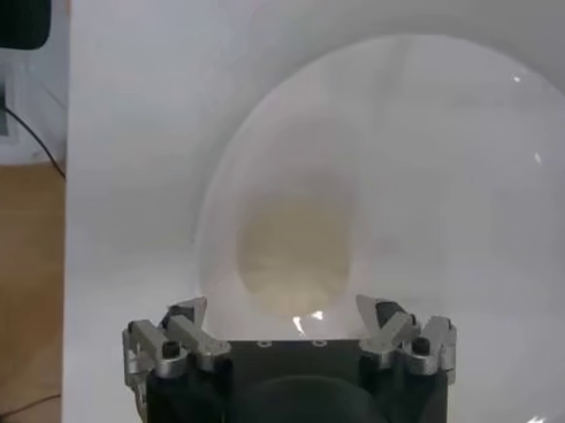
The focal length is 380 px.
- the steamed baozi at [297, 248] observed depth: 0.274 meters.
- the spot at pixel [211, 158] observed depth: 0.267 meters.
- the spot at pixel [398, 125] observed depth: 0.278 meters.
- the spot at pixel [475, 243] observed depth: 0.291 meters.
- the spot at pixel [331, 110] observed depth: 0.268 meters.
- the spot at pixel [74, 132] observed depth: 0.256 meters.
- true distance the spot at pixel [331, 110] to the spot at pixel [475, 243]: 0.147 meters.
